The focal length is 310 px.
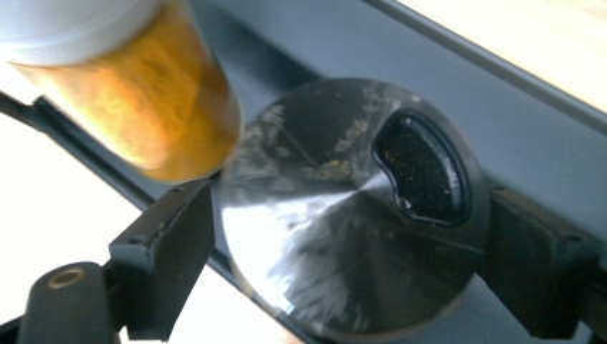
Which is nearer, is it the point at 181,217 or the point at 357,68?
the point at 181,217

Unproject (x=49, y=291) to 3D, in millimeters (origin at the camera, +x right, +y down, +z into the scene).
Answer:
(-46, 22, 57)

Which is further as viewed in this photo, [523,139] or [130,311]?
[523,139]

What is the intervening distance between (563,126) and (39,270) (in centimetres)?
36.0

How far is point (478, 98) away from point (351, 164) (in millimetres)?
190

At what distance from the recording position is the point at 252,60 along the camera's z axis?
0.777ft

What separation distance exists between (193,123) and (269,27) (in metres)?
0.130

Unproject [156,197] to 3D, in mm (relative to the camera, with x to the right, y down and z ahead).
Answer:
(-96, 17, 203)

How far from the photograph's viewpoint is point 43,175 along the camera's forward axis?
0.207 m

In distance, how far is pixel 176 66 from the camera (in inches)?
5.17

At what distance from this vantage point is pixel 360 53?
24.0 cm

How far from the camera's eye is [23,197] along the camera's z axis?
20.3 centimetres

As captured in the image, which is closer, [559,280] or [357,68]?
[559,280]

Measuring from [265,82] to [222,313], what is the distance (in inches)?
6.26

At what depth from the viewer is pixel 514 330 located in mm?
182

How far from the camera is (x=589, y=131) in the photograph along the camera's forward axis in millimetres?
217

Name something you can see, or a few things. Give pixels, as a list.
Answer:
- dark-lidded jar (344, 208)

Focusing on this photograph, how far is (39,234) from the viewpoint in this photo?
0.644 ft
